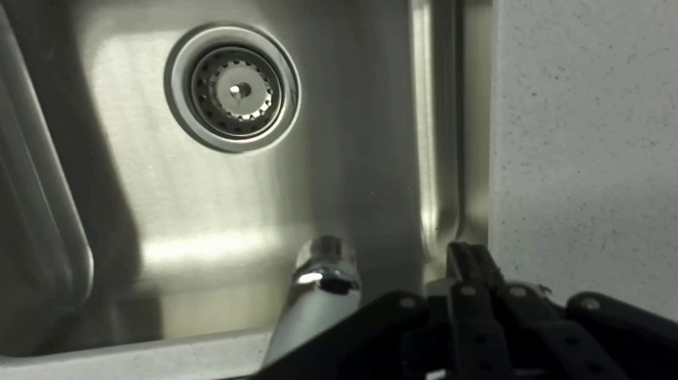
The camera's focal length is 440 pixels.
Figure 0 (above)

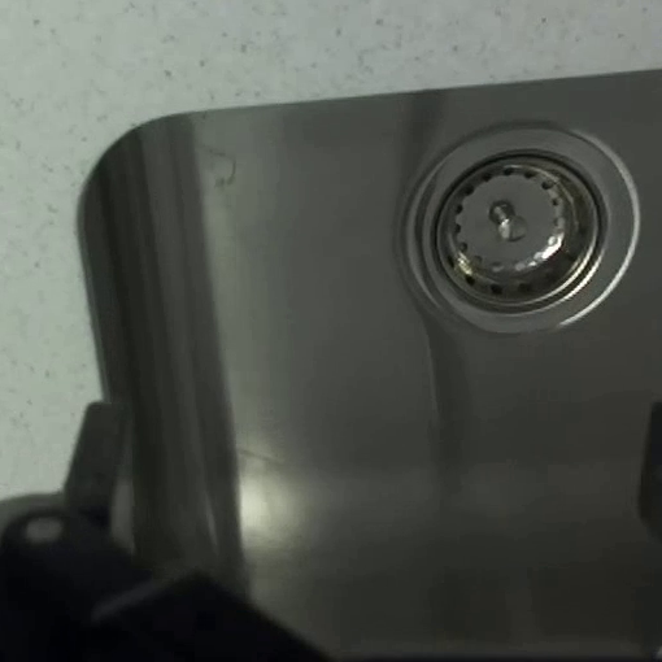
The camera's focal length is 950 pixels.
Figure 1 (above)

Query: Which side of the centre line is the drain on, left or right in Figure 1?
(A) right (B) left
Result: (A)
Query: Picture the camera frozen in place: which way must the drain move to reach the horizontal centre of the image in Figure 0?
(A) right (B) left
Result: (A)
